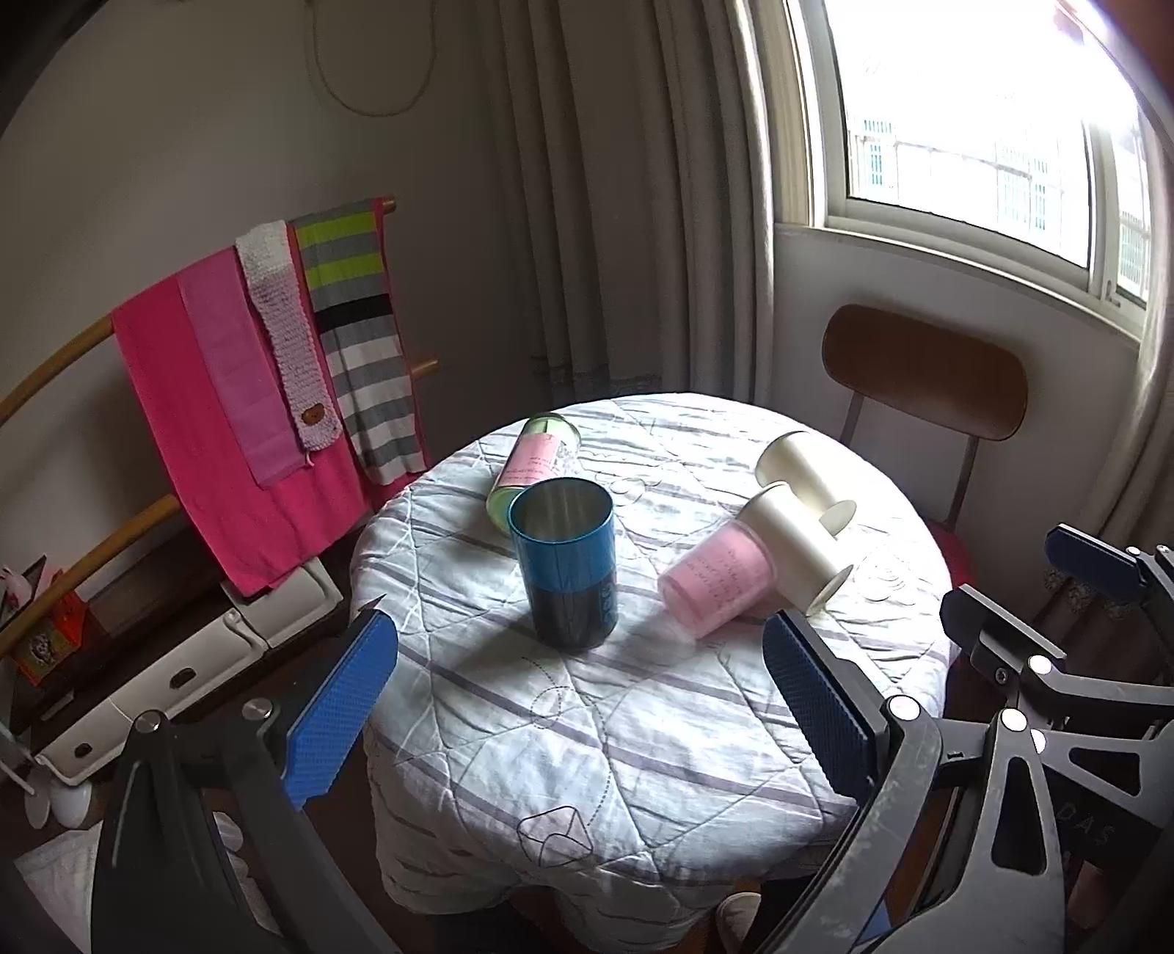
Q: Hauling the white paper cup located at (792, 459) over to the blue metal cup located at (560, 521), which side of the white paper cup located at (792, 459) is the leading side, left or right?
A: Left.
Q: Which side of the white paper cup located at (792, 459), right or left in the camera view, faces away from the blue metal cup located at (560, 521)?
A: Right.
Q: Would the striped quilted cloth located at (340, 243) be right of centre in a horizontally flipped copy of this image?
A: Yes.
